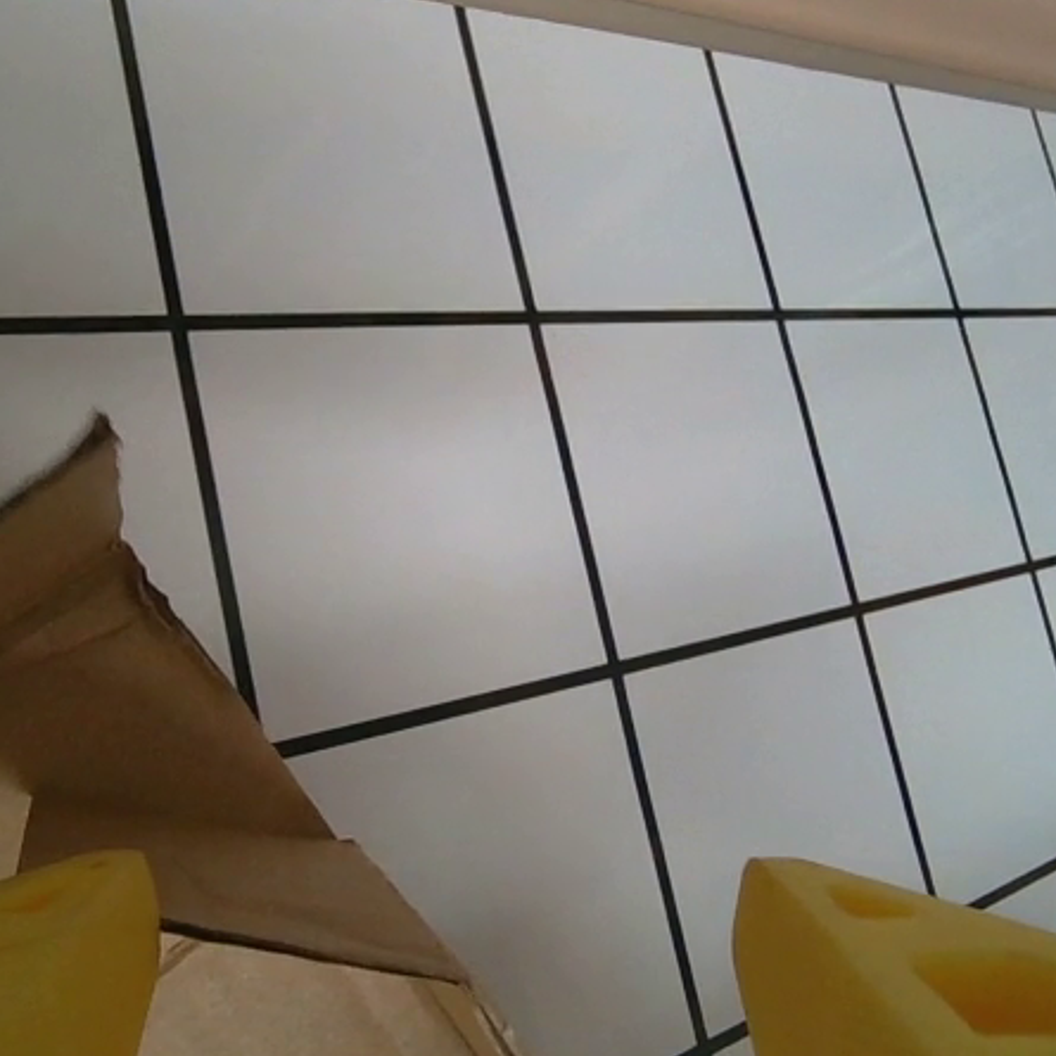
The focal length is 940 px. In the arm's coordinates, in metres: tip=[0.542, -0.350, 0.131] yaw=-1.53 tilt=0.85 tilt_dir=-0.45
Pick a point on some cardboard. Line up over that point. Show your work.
Cardboard: at (17, 713)
Spot straight below the gripper: (173, 853)
Error right in the picture ≈ -0.034 m
Error up in the picture ≈ 0.025 m
Picture right, in the arm's axes = (cos(yaw), sin(yaw)) = (cos(-1.53), sin(-1.53)) = (0.041, -0.999)
Picture up, in the arm's axes = (-sin(yaw), cos(yaw)) = (0.999, 0.041)
Move = error right × picture right + error up × picture up = -0.034 × (0.041, -0.999) + 0.025 × (0.999, 0.041) = (0.024, 0.035) m
Target = tip + move = (0.542, -0.350) + (0.024, 0.035) = (0.566, -0.315) m
Length of the move = √(0.024² + 0.035²) = 0.042 m
Lined up before the move (within 0.02 m)? 0.042 ≥ 0.02, so no
